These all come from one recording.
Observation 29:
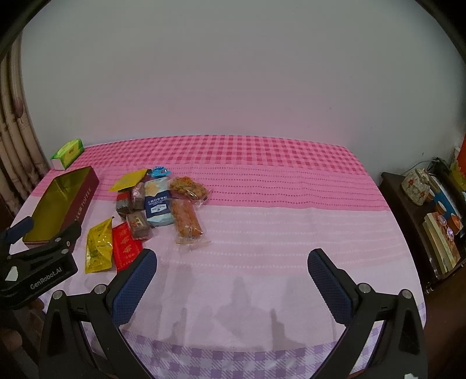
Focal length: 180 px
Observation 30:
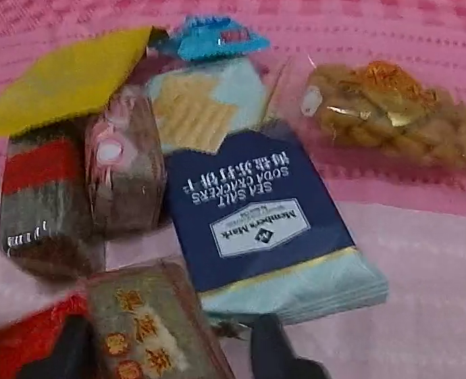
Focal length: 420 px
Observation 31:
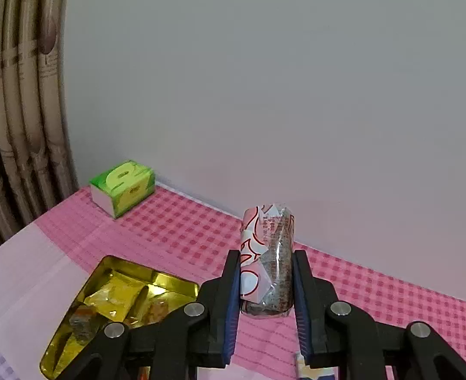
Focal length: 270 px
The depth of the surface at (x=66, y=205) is 55 cm.
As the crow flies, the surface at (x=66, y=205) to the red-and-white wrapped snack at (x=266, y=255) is 61 cm.
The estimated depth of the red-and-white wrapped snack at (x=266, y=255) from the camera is 11 cm.
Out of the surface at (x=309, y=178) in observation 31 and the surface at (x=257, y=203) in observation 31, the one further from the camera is the surface at (x=257, y=203) in observation 31.
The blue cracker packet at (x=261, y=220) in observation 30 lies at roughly 13 cm from the camera.
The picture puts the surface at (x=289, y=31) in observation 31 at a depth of 38 cm.
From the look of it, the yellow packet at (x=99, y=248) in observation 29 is 23 cm from the camera.
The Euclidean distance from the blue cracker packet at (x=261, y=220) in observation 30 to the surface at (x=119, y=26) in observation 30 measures 18 cm.
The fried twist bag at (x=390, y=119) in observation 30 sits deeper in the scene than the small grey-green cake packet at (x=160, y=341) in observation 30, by 4 cm.
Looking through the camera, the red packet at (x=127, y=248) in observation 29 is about 25 cm away.
